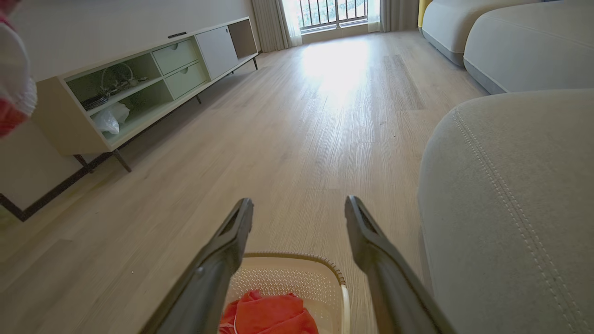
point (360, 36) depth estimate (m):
2.96
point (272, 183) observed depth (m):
0.88
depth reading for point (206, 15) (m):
2.24
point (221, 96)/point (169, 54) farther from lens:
point (221, 96)
